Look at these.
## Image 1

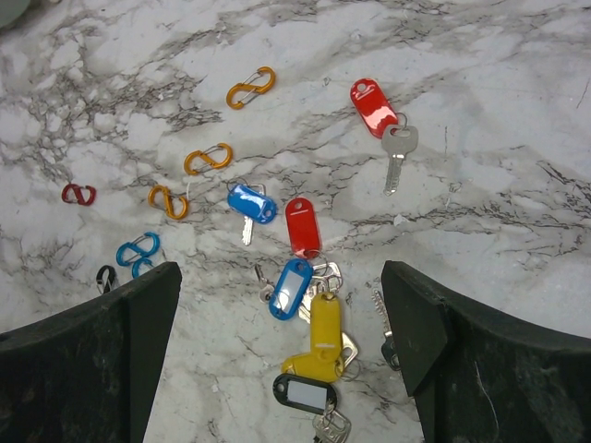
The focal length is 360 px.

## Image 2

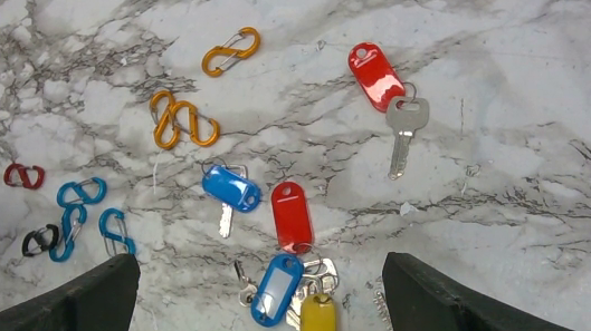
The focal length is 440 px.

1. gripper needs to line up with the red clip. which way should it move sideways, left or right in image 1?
left
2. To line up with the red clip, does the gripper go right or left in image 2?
left
